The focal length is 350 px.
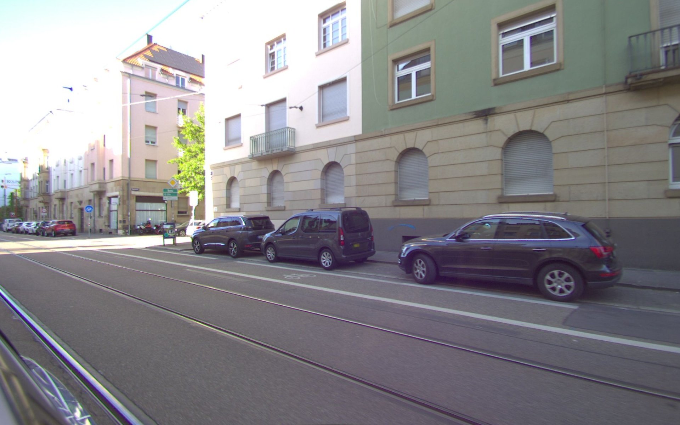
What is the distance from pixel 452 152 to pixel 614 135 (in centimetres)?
434

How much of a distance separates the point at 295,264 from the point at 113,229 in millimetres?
31039

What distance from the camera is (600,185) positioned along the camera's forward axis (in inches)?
371

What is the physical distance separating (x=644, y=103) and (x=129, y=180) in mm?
36284

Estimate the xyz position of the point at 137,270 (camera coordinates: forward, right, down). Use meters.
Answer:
(10.18, -5.68, 1.66)

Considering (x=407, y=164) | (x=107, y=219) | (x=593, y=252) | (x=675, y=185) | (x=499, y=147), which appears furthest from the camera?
(x=107, y=219)

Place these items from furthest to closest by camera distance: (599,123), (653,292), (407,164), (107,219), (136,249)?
(107,219)
(136,249)
(407,164)
(599,123)
(653,292)

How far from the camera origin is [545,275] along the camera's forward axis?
22.2ft

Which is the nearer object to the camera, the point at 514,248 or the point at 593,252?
the point at 593,252

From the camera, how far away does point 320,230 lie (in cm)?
1078

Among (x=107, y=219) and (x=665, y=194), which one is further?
(x=107, y=219)

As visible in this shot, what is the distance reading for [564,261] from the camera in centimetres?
659

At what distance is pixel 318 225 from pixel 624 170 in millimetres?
8252

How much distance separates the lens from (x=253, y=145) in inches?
758

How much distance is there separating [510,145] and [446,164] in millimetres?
2053

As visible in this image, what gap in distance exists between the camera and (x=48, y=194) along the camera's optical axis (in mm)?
51806

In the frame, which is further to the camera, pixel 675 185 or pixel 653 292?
pixel 675 185

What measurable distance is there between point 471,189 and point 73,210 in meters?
48.7

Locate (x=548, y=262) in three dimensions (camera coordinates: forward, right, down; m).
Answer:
(6.92, 4.18, 0.98)

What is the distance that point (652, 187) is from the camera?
28.7 ft

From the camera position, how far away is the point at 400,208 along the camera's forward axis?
43.9ft

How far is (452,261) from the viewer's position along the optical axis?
312 inches

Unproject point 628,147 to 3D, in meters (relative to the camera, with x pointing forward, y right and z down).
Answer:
(9.03, 7.51, -1.59)
